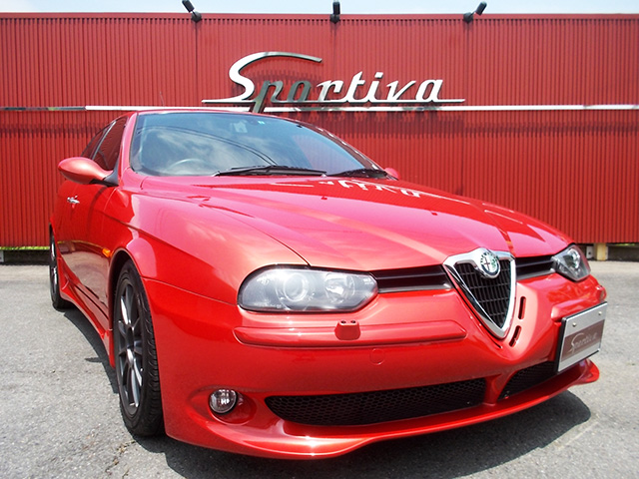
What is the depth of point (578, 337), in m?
1.705
